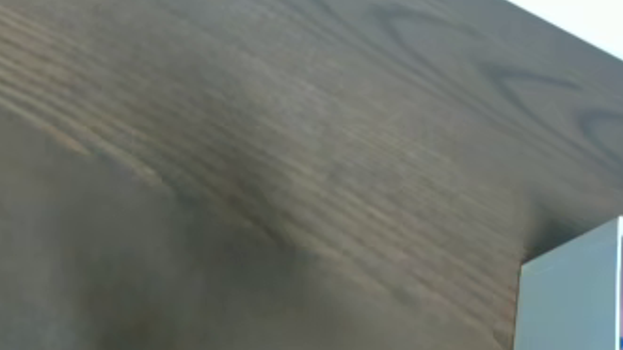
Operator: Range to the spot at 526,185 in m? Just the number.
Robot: 0.521
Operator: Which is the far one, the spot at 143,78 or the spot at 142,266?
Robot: spot at 143,78
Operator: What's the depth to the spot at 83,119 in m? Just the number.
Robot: 0.399
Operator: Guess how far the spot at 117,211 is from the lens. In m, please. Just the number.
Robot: 0.377
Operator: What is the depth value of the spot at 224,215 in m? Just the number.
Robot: 0.405
